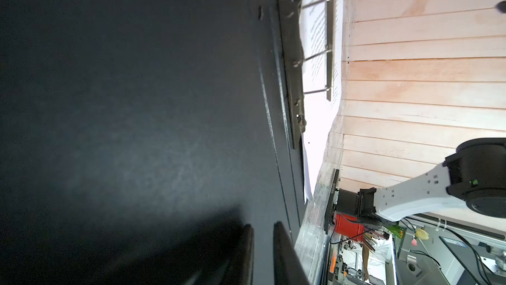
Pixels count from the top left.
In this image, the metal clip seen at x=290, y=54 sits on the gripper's right.
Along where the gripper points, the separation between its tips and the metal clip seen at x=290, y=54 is four centimetres.
